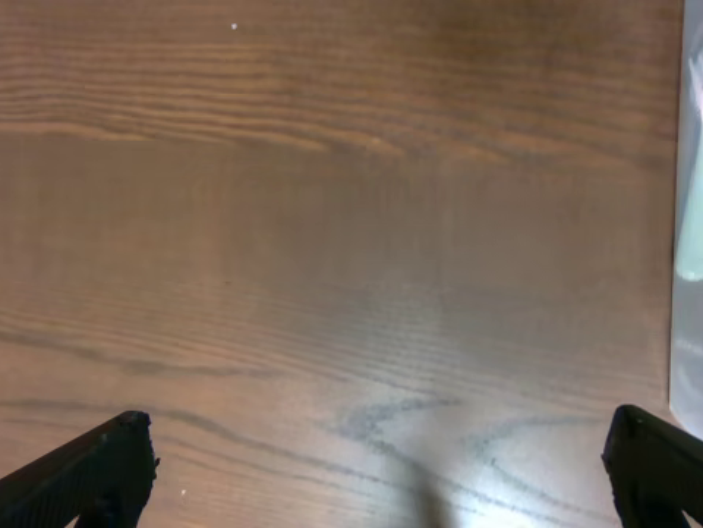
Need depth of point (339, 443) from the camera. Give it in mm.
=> approximately 390 millimetres
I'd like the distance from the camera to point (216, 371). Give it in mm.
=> approximately 411 millimetres
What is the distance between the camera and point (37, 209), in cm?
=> approximately 43.9 centimetres
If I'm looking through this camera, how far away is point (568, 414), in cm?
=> approximately 34.6 centimetres
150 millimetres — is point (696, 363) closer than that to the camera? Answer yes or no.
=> no
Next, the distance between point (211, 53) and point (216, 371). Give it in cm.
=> approximately 26.4 centimetres
